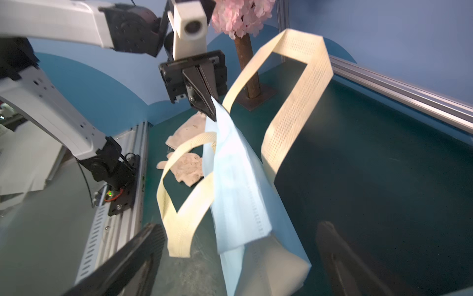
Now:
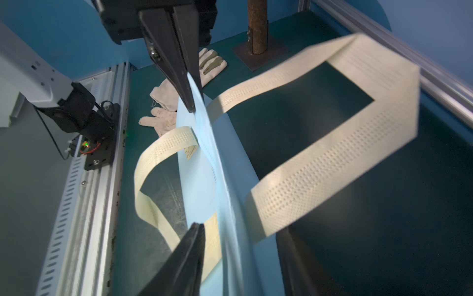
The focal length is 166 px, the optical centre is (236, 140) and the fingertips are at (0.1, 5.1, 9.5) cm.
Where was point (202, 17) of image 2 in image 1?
[217, 72]
